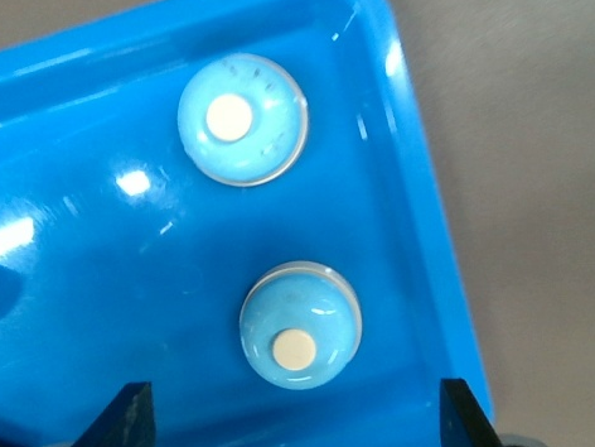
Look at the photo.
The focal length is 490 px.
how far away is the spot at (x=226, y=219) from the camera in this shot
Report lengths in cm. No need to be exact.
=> 27cm.
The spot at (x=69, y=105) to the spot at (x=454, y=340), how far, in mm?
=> 231mm.
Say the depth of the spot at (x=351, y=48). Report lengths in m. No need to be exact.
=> 0.24m.
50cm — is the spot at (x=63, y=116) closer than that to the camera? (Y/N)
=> Y.
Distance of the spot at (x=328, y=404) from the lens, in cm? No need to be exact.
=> 28cm.
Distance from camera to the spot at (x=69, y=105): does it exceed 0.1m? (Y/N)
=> Y.
